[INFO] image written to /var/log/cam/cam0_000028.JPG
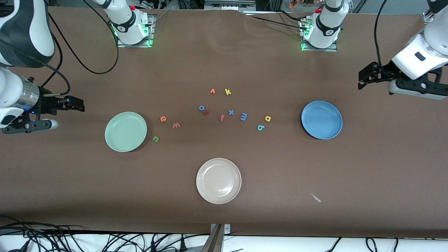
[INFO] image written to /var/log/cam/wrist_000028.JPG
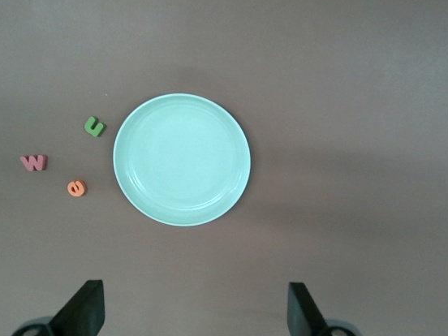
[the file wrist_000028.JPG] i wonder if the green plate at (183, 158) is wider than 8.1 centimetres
Yes
